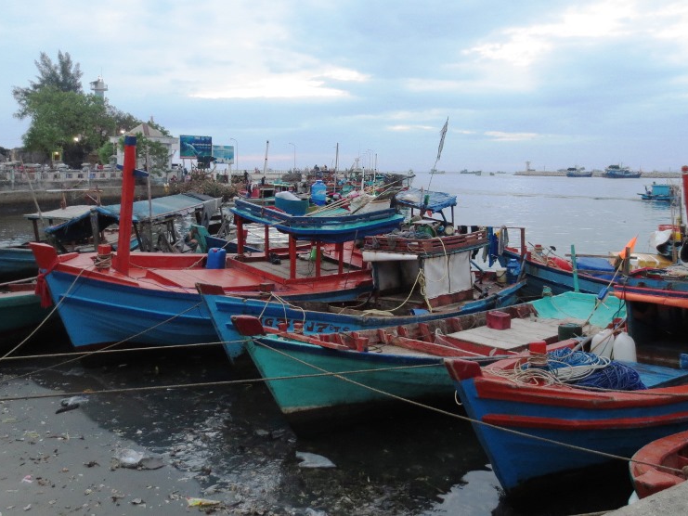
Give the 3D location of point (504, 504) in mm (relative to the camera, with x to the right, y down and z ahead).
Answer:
(1843, 2827, 7121)

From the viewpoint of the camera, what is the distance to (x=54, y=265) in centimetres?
1126

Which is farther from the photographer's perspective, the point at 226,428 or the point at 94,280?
the point at 94,280

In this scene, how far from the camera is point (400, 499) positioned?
7.12 metres

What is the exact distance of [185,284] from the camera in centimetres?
1143

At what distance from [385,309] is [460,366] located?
552 cm

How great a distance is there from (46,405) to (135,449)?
240cm

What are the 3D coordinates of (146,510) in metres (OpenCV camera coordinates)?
(-2.11, 2.71, 6.86)

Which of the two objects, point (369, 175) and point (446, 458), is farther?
point (369, 175)

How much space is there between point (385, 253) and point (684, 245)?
16.1 ft

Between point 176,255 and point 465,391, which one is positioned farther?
point 176,255

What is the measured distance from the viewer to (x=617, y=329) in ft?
27.2

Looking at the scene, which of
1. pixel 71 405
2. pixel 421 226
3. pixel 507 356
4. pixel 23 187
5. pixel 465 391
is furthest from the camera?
pixel 23 187

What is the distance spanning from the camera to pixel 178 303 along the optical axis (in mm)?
10786

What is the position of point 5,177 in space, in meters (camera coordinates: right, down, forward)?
(-22.79, -5.41, 43.78)

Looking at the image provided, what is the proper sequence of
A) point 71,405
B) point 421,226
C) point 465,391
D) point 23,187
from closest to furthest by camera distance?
point 465,391, point 71,405, point 421,226, point 23,187

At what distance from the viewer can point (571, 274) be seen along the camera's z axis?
45.3 feet

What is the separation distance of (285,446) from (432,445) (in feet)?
6.49

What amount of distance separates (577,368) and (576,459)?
97 centimetres

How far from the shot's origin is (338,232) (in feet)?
37.0

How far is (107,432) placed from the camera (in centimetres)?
896

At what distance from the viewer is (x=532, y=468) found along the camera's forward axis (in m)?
6.55

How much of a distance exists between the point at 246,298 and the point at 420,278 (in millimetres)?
3073
